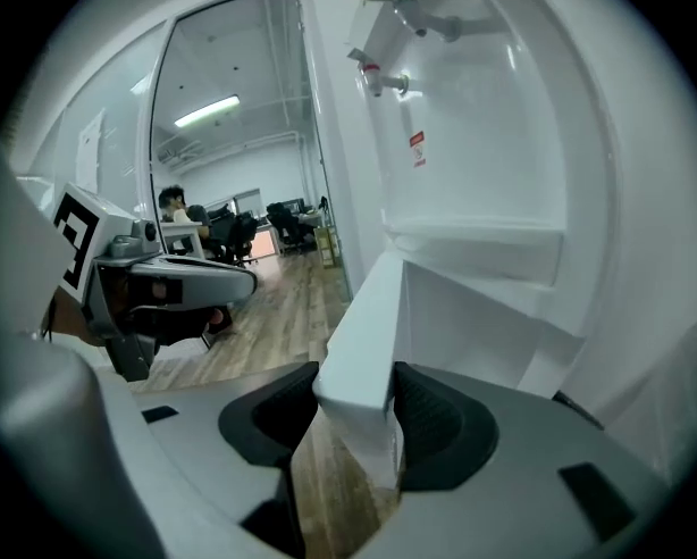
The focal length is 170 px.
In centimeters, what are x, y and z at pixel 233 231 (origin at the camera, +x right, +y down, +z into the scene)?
(-157.3, -66.1, 208.4)

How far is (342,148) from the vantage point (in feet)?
2.106

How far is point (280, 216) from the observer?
3076 millimetres

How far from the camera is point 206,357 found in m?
0.749

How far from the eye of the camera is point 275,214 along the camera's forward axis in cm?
302.3

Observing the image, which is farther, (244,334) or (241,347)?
(244,334)

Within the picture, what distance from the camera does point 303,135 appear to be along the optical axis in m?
3.429

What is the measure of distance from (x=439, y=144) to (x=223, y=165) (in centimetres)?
544.9

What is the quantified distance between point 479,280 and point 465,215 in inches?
2.97

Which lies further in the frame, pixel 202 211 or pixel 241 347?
pixel 202 211

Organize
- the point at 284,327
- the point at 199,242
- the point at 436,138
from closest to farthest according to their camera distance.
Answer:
1. the point at 436,138
2. the point at 284,327
3. the point at 199,242

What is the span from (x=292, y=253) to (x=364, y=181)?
3.354 meters

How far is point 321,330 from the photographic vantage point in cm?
83.8

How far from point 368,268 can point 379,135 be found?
616 mm

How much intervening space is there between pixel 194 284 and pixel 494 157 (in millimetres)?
262

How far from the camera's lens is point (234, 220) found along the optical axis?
2.017m

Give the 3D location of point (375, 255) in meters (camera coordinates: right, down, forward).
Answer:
(0.126, -0.116, 0.804)

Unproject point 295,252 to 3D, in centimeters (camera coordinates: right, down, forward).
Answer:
(-120.4, -60.8, 383.5)

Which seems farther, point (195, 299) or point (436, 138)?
point (436, 138)

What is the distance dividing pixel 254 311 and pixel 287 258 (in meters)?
2.278

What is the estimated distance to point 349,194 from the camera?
2.323 ft

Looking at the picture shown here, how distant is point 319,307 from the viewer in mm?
1081

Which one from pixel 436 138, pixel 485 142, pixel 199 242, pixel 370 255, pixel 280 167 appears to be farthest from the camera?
pixel 280 167
